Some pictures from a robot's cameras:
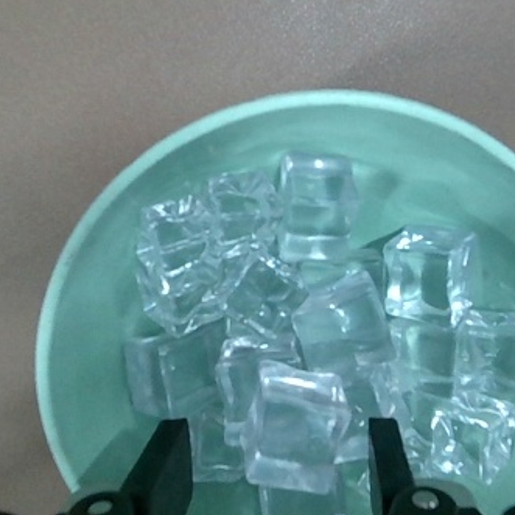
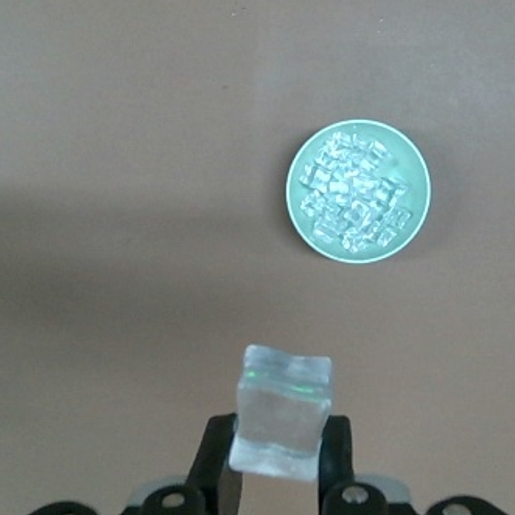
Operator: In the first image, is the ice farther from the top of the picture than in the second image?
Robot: no
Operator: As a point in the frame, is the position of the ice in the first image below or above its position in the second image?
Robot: above
